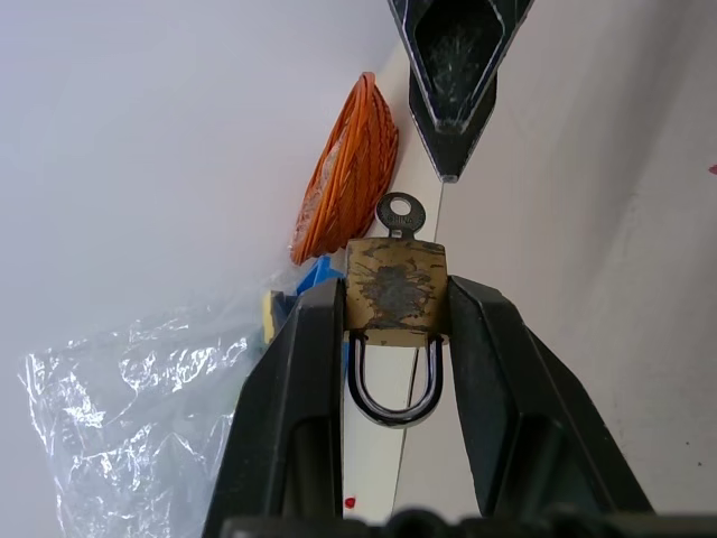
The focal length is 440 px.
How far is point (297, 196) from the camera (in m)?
0.736
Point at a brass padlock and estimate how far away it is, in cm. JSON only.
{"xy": [397, 274], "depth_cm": 9.5}
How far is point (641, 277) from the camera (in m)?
0.156
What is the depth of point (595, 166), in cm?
19.7
